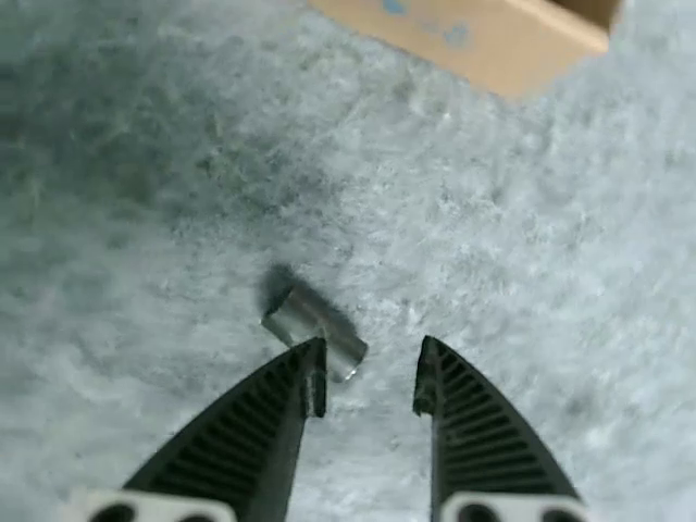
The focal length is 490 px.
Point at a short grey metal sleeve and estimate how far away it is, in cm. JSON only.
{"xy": [300, 318], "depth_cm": 15.9}
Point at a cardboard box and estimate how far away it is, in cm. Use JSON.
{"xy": [511, 46], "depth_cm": 15.4}
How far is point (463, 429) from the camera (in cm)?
9.4
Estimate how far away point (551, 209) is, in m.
0.195
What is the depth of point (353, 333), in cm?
16.8
